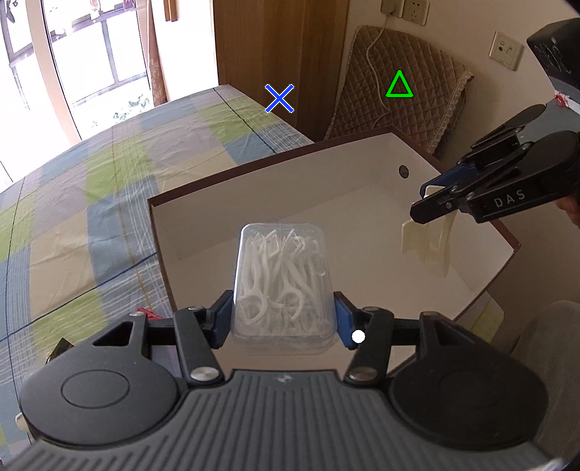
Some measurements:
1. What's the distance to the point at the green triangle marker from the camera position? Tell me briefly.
66.6 cm, roughly.
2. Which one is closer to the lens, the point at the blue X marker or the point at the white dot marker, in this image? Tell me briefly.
The point at the white dot marker, I think.
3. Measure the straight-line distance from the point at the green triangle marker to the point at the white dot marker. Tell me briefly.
80.8 cm or so.
